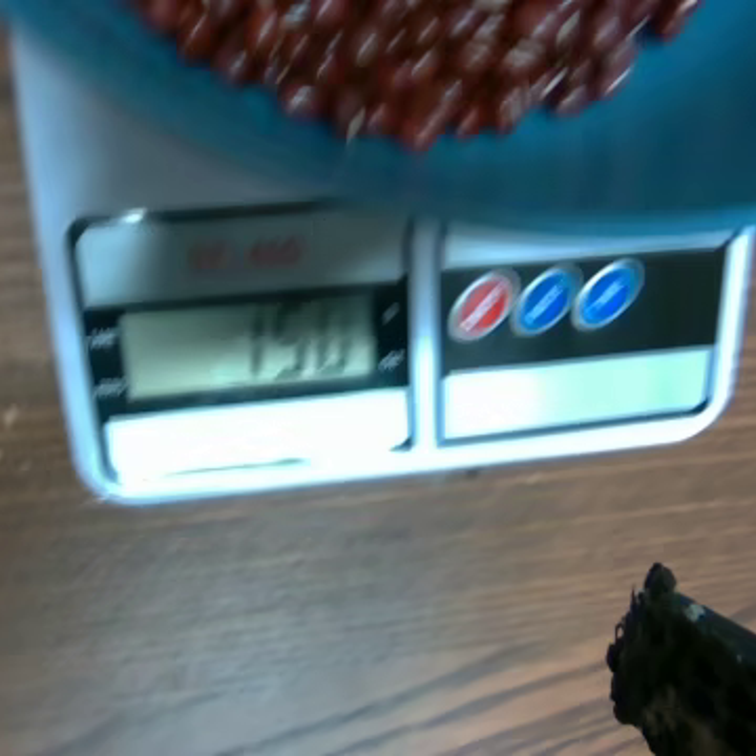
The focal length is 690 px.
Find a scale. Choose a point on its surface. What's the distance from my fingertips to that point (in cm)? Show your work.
Where the fingertips would meet: at (306, 621), depth ≈ 9.5 cm
Scale: at (307, 339), depth ≈ 14.5 cm
Forward = object depth − fingertip depth = 14.5 − 9.5 = 5.0 cm
Right of the fingertips ≈ 0.0 cm
Down from the fingertips ≈ -4.2 cm
Total distance = √(forward² + right² + down²) = √(5.0² + 0.0² + (-4.2)²) = 6.5 cm
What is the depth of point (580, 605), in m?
0.18
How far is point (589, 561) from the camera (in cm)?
18.3
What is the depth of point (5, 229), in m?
0.15
